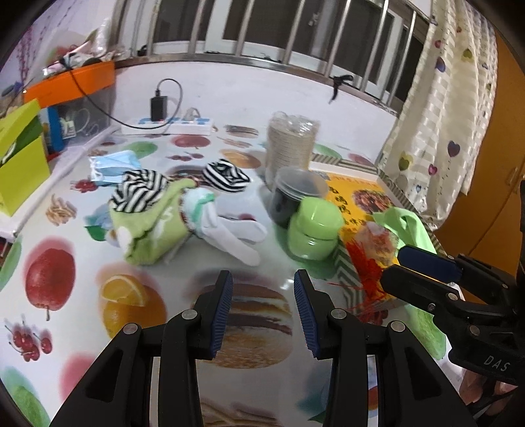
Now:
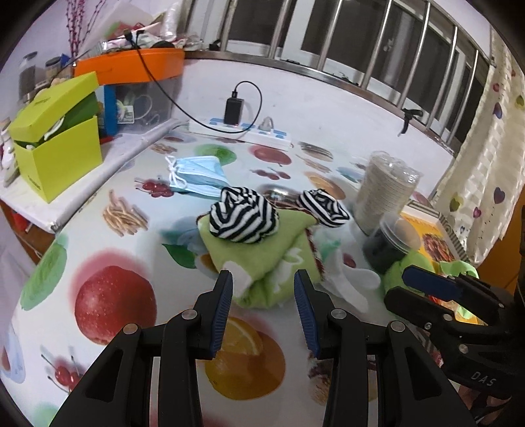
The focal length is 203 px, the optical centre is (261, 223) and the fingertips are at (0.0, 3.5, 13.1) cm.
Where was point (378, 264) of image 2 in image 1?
[282, 220]
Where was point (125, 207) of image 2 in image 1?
[61, 204]
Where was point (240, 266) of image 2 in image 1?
[126, 229]
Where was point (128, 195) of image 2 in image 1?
[64, 195]
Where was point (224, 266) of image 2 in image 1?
[118, 231]
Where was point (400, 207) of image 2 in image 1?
[303, 161]
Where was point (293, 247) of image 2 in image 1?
[168, 207]
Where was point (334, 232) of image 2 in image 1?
[238, 196]
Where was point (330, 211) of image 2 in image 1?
[231, 177]
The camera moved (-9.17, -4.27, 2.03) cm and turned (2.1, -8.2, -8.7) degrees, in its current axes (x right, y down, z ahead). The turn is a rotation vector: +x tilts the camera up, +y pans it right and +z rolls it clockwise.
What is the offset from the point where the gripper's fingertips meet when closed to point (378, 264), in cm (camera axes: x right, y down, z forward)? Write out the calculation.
In image 1: (282, 220)
Lens distortion: too large to triangulate
Estimated depth: about 23.3 cm
Right of the camera: about 15.5 cm
Down from the camera: about 5.5 cm
From the fingertips = (right, down, depth) - fingertips = (15.5, 5.5, 23.3) - (0.0, 3.5, 13.1) = (15.5, 2.0, 10.2) cm
Would closing now pinch that exact spot? no
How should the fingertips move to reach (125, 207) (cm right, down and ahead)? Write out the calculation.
In image 1: (61, 204)
Lens distortion: too large to triangulate
Estimated depth: about 20.8 cm
Right of the camera: about -16.9 cm
Down from the camera: about -1.9 cm
From the fingertips = (right, down, depth) - fingertips = (-16.9, -1.9, 20.8) - (0.0, 3.5, 13.1) = (-16.9, -5.4, 7.7) cm
Would closing now pinch that exact spot? no
